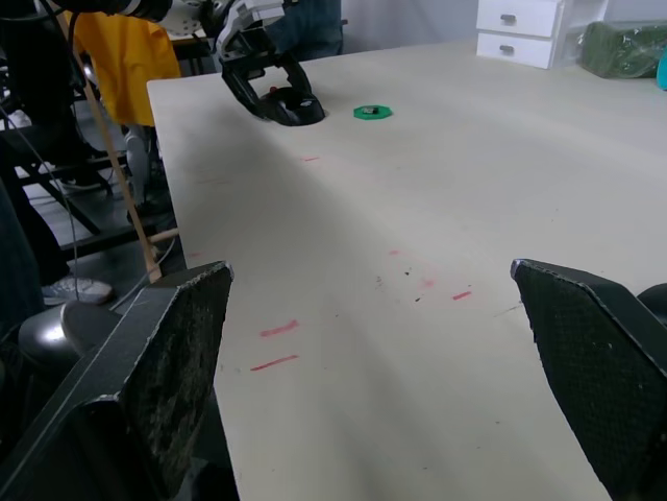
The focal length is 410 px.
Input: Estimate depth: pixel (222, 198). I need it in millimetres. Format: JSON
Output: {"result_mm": 334}
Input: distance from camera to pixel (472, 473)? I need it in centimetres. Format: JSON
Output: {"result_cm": 14.2}
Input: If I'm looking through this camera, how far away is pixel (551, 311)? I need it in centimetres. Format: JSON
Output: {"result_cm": 8.6}
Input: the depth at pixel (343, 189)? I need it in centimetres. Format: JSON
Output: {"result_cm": 33.5}
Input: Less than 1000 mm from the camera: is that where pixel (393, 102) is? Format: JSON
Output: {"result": true}
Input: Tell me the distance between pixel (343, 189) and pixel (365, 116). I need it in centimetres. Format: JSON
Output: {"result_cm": 18.7}
